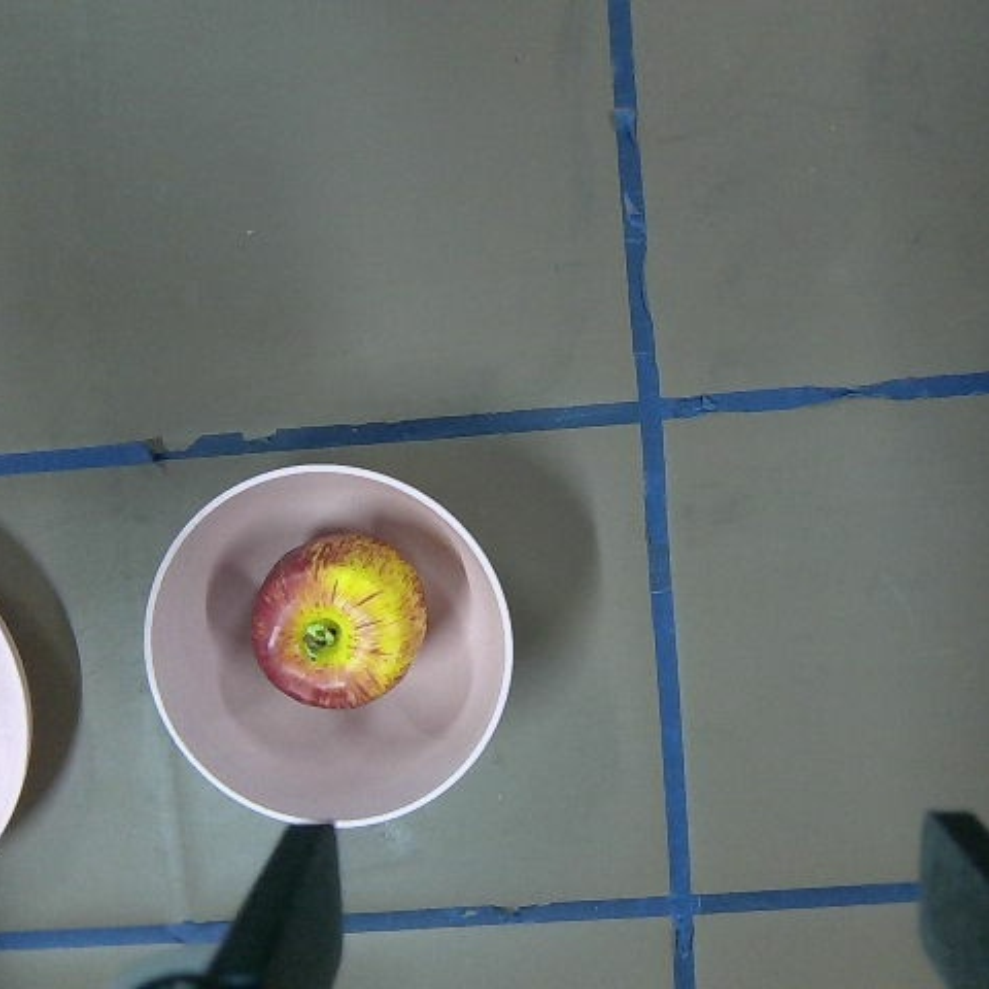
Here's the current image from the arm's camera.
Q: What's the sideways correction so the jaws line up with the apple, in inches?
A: 3.9 inches to the left
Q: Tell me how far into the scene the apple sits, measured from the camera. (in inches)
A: 15.1 inches
